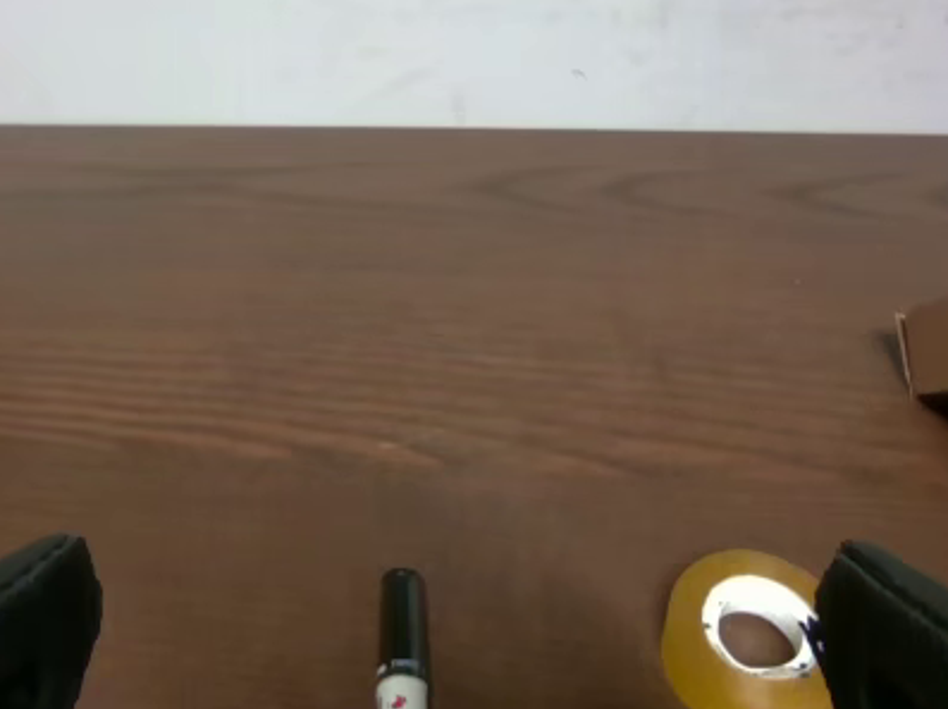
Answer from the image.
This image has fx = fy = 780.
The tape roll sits 16.9 cm from the gripper's fingertips.
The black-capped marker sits 16.9 cm from the gripper's fingertips.
